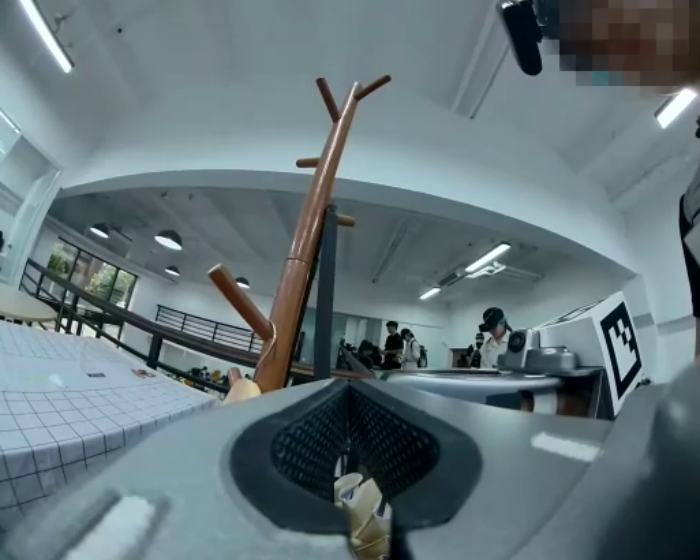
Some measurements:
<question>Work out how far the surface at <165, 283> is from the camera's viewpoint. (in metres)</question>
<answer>4.974m</answer>
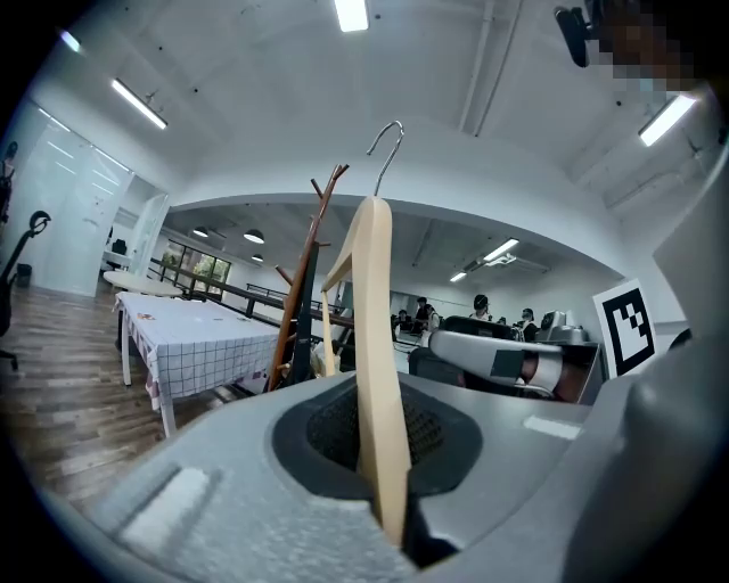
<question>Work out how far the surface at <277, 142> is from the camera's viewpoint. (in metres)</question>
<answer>1.848m</answer>
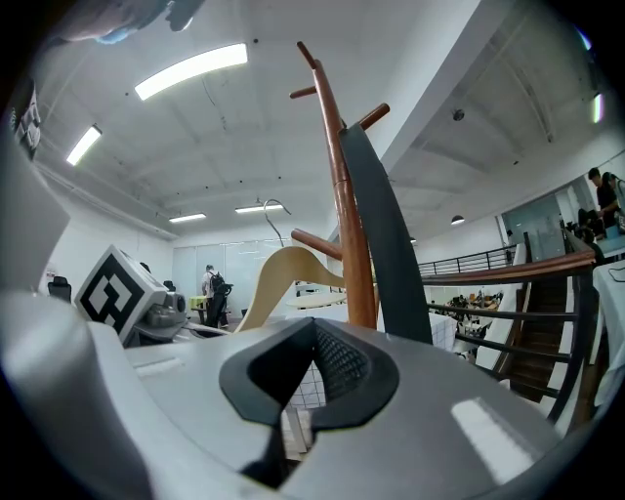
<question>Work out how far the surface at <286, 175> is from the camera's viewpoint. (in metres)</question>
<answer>3.487m</answer>
